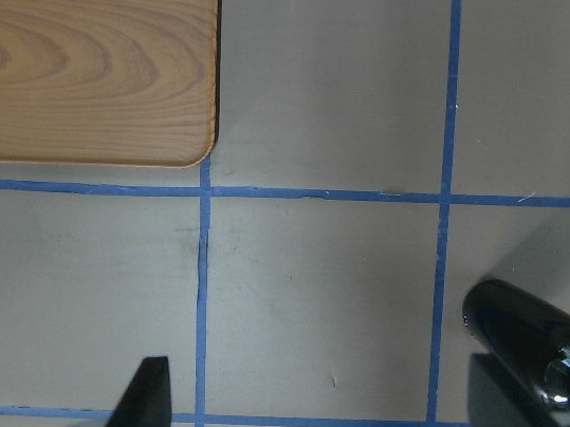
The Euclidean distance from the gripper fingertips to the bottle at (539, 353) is 11.0in.
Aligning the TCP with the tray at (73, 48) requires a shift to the left.
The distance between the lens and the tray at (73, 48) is 19.0in.
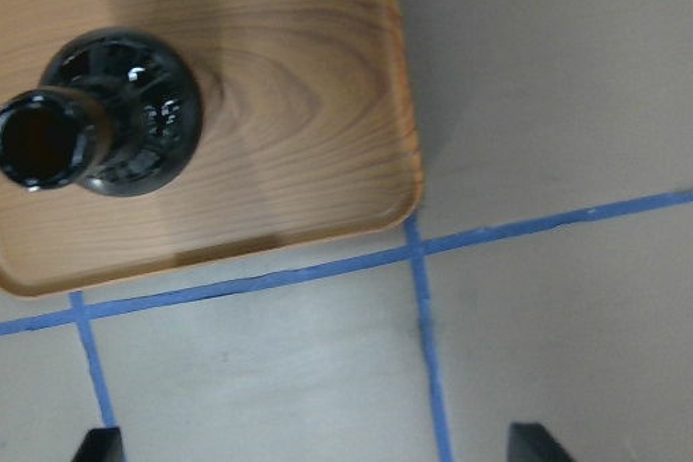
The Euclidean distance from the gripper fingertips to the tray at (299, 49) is 12.0in.
